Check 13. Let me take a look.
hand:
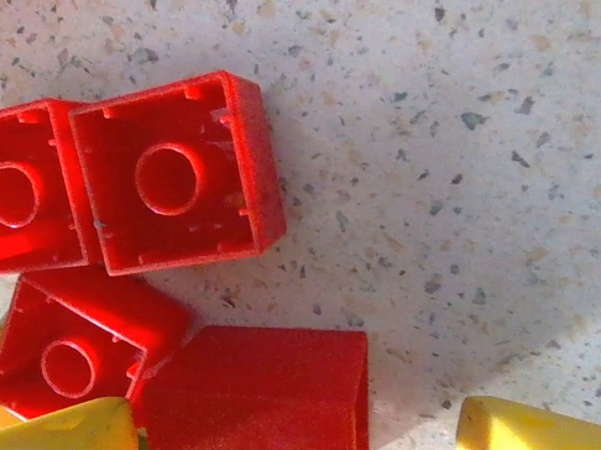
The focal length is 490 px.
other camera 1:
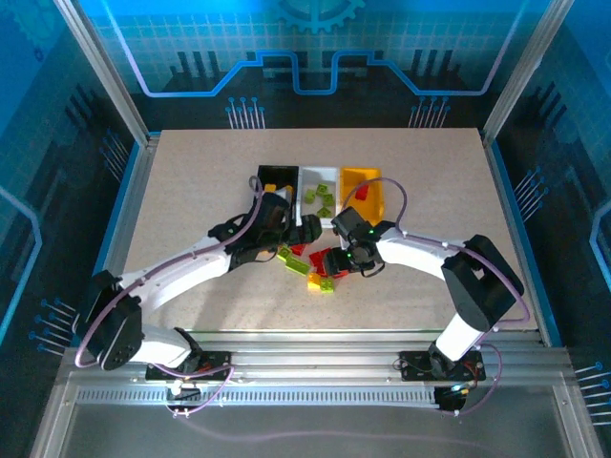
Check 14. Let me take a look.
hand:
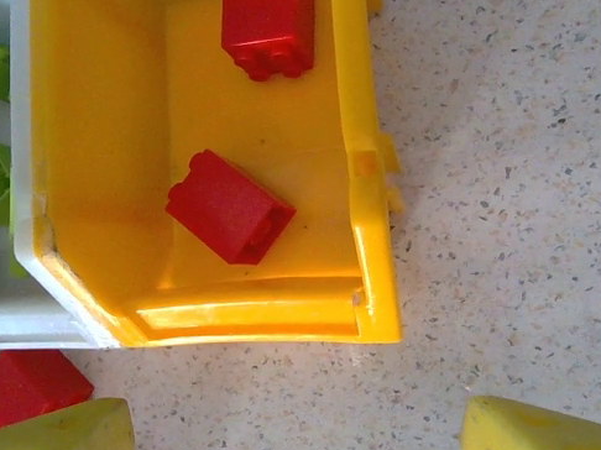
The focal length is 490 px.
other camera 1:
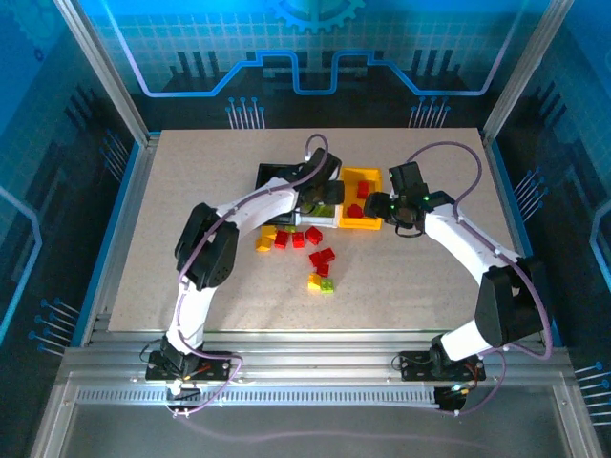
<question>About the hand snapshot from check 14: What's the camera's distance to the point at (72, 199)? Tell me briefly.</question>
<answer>It's roughly 17.5 cm from the lens.</answer>
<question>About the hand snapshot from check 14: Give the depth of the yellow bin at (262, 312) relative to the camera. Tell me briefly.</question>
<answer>About 18.1 cm from the camera.</answer>
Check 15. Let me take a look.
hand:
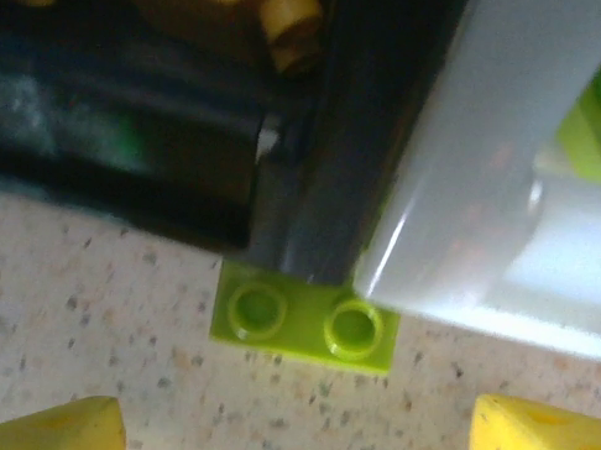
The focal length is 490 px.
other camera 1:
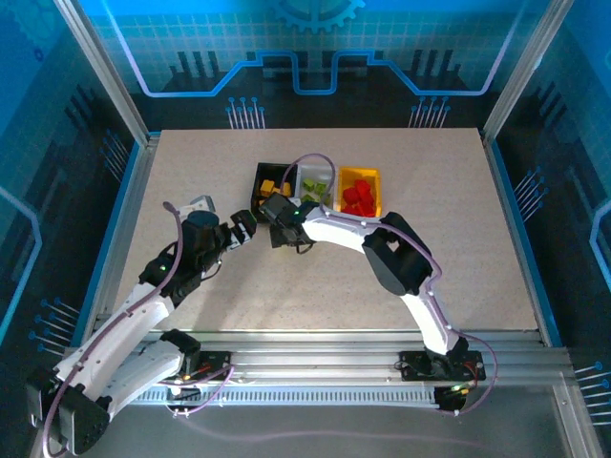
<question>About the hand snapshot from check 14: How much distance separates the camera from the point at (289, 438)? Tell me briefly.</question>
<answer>Roughly 21.4 cm.</answer>
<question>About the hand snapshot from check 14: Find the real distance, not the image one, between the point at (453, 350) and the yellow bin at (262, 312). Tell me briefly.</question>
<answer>approx 8.1 cm</answer>
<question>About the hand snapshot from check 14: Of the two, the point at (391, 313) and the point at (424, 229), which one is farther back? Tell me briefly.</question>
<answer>It's the point at (424, 229).</answer>
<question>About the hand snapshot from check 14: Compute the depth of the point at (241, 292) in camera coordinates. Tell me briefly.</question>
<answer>Approximately 18.0 cm.</answer>
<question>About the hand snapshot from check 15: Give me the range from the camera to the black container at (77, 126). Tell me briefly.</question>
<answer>The depth is 6.1 cm.</answer>
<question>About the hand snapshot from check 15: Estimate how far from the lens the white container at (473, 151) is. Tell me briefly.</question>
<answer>Maybe 4.6 cm.</answer>
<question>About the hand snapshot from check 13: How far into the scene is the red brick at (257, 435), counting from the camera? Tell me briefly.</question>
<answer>About 8.3 cm.</answer>
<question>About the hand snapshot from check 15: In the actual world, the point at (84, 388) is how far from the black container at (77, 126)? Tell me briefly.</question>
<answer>Looks like 6.6 cm.</answer>
